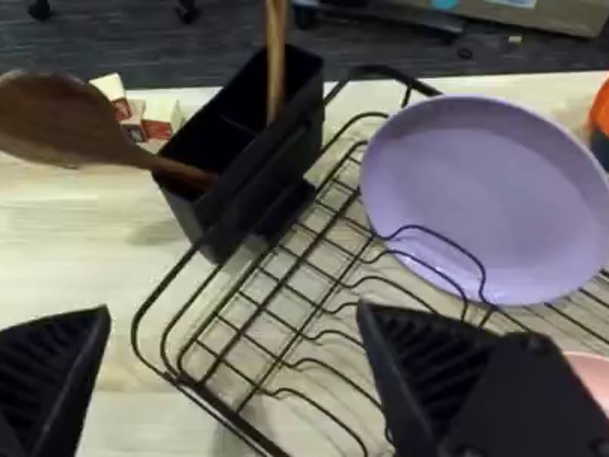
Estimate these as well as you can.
How far into the scene is the black utensil holder at column 260, row 157, counting from the camera? Answer: 40.6 cm.
Would you mind estimating how wide the purple plate is? Answer: 17.5 cm.
the purple plate vs the rack, which is further away Answer: The rack.
